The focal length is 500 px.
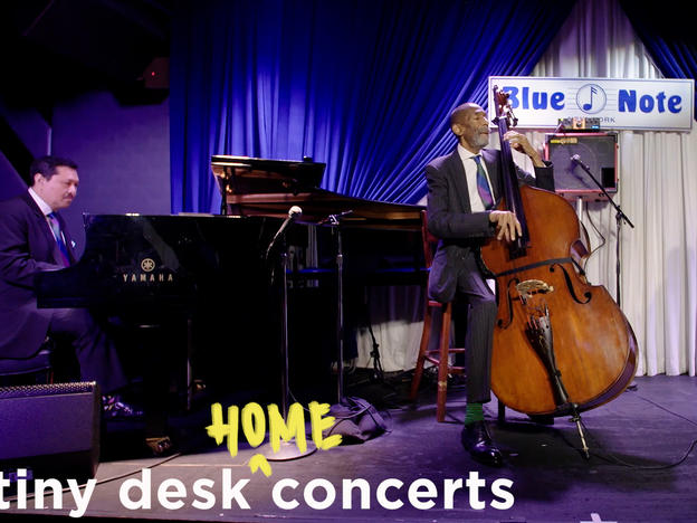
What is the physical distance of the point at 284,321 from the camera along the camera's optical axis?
227cm

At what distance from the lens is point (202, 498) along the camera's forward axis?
1770mm

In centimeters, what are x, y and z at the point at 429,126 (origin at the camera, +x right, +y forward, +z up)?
(65, 398, 107)

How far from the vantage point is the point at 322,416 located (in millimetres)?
2651

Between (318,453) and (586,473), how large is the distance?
43.6 inches

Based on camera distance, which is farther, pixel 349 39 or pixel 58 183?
pixel 349 39

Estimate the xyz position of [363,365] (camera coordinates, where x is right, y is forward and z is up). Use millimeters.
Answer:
(123, 4034, -841)

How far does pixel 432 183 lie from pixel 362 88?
1.89 metres

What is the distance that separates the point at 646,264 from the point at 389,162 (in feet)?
6.99

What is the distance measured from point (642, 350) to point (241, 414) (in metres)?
3.03

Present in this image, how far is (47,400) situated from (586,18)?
4343 millimetres

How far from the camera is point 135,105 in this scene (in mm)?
4303

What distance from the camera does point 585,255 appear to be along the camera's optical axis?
83.0 inches

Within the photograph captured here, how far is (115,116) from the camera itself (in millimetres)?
4306

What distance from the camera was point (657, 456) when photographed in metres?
2.08

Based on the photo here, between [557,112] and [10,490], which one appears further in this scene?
[557,112]

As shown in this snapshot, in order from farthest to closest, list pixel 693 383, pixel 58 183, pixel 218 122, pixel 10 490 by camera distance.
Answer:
pixel 218 122, pixel 693 383, pixel 58 183, pixel 10 490

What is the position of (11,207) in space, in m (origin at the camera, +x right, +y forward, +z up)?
(-1.64, 2.47, 0.26)

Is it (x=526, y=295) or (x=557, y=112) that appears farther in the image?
(x=557, y=112)

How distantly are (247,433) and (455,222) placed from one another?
57.8 inches

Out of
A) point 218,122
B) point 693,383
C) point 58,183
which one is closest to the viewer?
point 58,183

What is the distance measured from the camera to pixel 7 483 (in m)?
1.73

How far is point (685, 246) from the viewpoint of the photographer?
3.80 m
